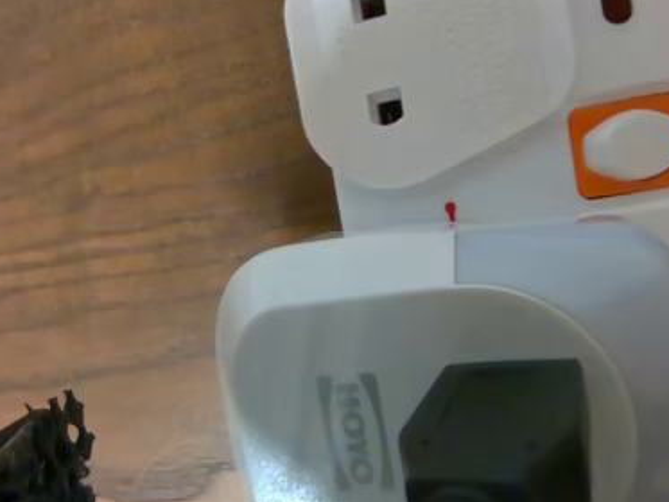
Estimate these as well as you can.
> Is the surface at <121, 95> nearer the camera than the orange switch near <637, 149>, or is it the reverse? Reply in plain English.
The orange switch near <637, 149> is the nearer one.
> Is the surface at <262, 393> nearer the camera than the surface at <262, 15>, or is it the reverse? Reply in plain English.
The surface at <262, 393> is the nearer one.
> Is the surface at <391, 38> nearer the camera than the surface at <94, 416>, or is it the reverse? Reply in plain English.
The surface at <391, 38> is the nearer one.
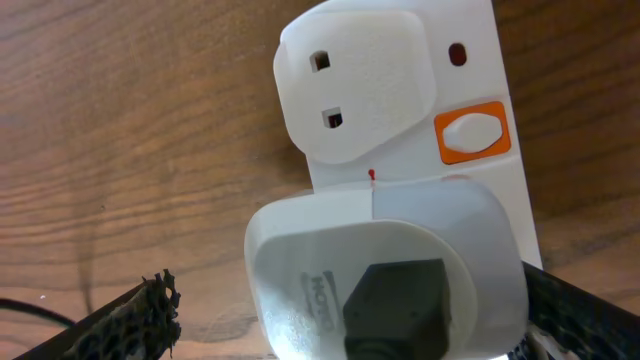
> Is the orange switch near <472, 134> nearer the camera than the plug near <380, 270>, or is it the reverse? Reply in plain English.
The plug is the nearer one.
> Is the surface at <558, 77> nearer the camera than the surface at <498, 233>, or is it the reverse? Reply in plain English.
The surface at <498, 233> is the nearer one.
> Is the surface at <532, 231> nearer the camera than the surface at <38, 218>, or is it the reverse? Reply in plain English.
The surface at <532, 231> is the nearer one.
